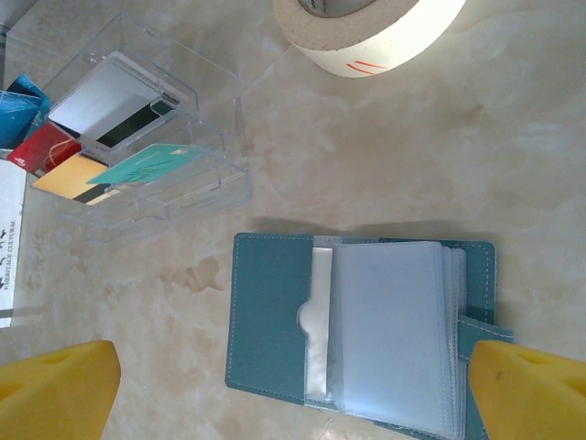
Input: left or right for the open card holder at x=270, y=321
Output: I'm going with left.
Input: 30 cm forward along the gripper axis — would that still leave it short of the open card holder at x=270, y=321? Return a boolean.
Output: false
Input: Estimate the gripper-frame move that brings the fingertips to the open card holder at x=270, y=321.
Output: Shift 1.5 cm left, 8.8 cm down and 11.7 cm forward.
